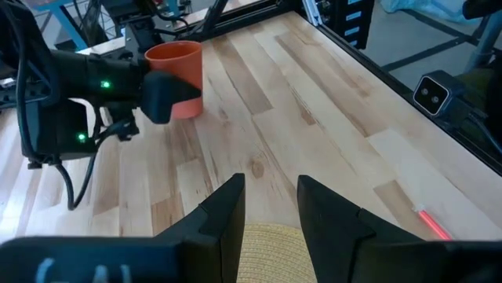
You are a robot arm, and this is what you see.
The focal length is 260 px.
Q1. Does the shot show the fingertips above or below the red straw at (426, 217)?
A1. Above

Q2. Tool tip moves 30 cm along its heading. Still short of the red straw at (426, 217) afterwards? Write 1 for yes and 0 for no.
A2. 0

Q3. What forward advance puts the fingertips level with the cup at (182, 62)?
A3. 0.273 m

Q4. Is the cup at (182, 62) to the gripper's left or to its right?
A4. Left

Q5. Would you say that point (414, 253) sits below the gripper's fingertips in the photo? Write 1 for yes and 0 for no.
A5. 1

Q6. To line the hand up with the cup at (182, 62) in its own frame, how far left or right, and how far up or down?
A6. 0.109 m left / 0.042 m up

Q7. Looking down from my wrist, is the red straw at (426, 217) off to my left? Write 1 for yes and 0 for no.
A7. 0

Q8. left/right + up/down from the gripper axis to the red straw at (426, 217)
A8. 0.182 m right / 0.117 m down

